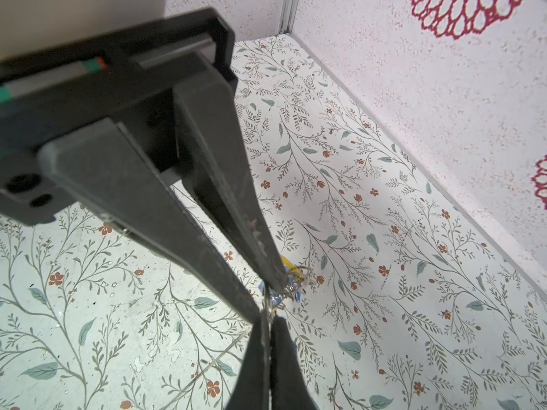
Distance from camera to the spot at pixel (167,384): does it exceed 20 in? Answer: nope
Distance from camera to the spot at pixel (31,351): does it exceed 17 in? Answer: nope
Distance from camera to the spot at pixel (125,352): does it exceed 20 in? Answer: nope
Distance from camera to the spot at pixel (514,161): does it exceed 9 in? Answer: yep
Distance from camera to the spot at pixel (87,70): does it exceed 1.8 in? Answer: yep
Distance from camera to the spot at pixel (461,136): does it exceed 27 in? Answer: nope
